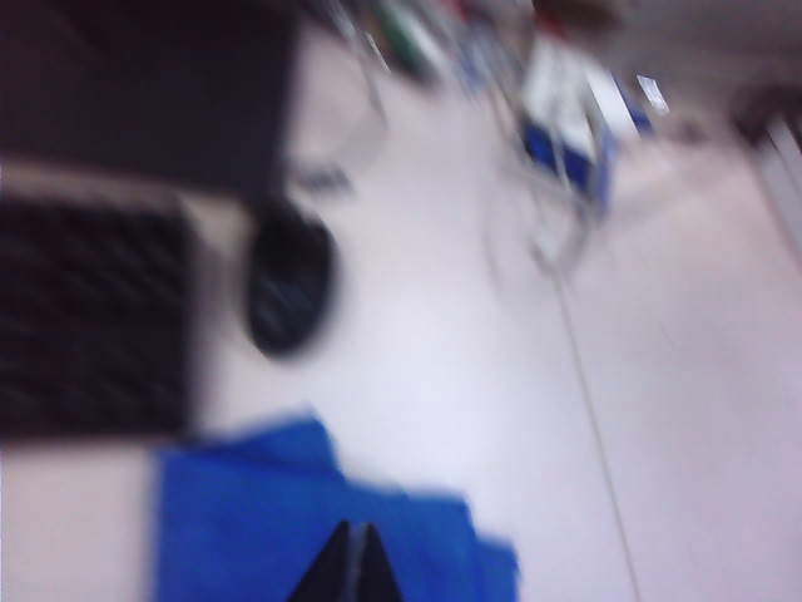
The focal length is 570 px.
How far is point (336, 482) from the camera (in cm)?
31.5
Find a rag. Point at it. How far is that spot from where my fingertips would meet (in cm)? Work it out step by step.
Where the fingertips would meet: at (356, 530), depth: about 9.5 cm
Rag: at (251, 514), depth: about 28.7 cm
Ahead = object depth - fingertip depth = 28.7 - 9.5 = 19.2 cm
Right of the fingertips: about -7.1 cm
Down from the fingertips: about 6.9 cm
Distance = sqrt(ahead^2 + right^2 + down^2) = sqrt(19.2^2 + (-7.1)^2 + 6.9^2) = 21.6 cm
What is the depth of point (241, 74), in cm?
42.6
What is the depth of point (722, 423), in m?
0.46
